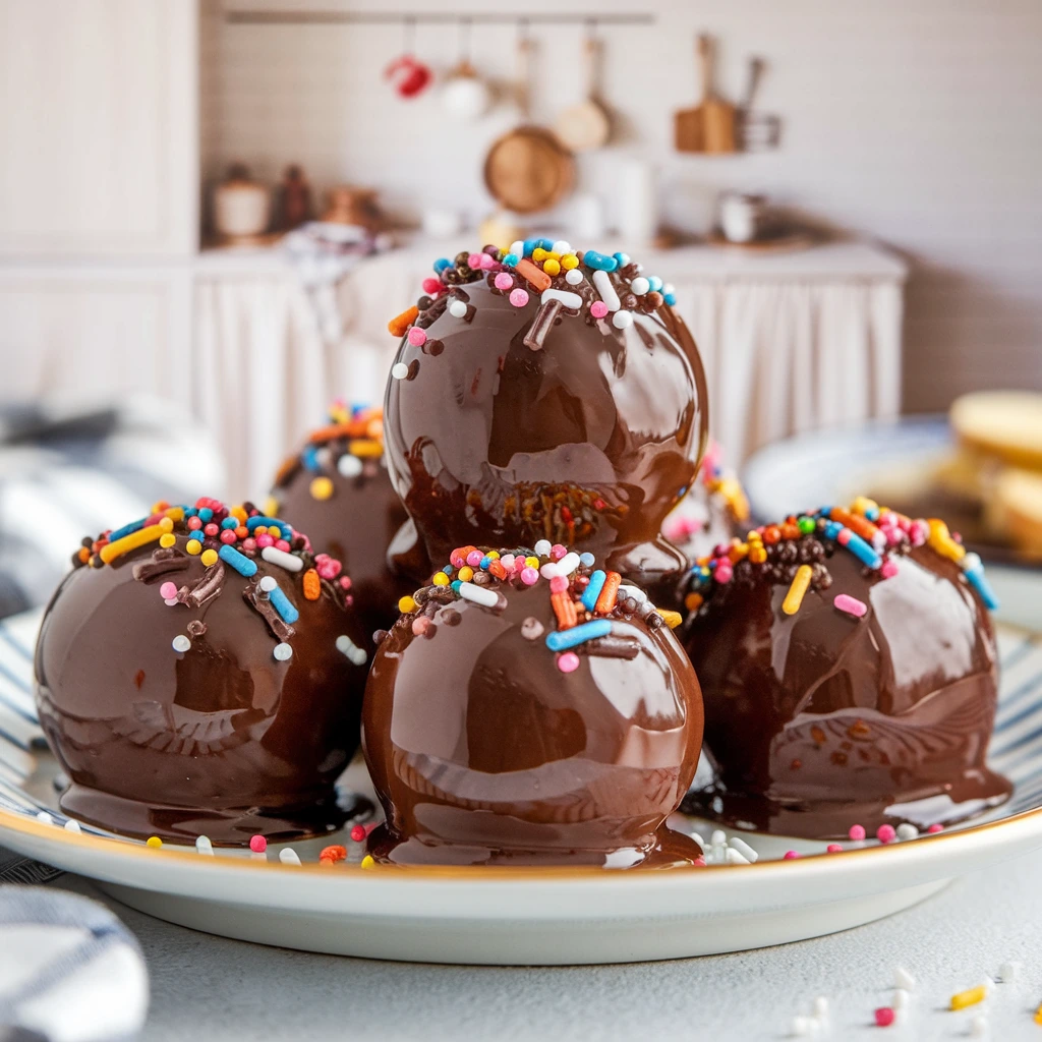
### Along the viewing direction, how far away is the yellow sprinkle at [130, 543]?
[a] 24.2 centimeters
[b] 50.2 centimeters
a

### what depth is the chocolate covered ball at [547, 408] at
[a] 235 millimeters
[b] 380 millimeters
a

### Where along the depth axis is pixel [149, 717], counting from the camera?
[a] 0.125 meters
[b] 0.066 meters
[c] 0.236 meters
c

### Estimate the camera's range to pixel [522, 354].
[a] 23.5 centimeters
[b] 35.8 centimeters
a

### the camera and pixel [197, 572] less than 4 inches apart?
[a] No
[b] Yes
a

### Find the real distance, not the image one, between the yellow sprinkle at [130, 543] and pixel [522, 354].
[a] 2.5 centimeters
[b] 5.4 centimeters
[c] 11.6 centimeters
b

